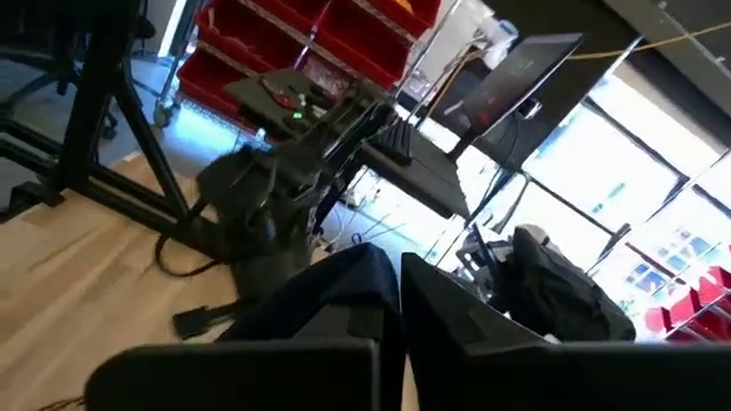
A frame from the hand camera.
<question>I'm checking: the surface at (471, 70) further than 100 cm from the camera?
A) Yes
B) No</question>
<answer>A) Yes</answer>
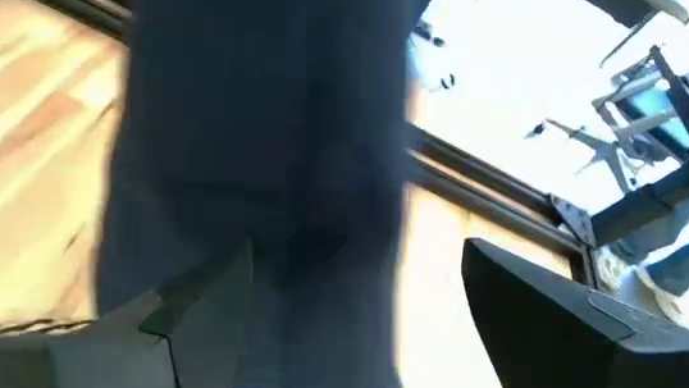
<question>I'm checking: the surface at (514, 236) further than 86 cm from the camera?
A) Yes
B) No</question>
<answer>B) No</answer>
